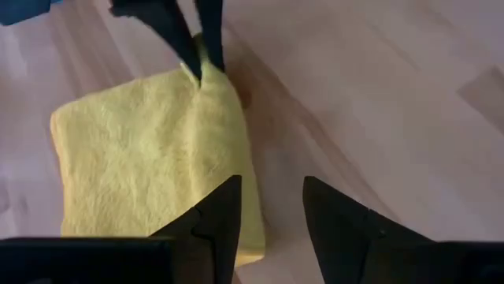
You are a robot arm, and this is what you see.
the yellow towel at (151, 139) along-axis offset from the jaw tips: 70 mm.
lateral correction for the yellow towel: Left: 81 mm.
